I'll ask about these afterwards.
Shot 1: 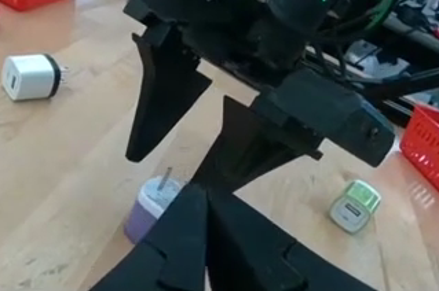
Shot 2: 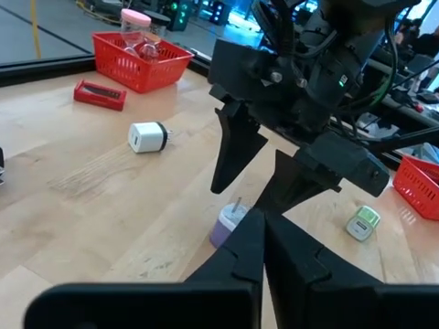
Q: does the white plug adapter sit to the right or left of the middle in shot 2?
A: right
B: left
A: B: left
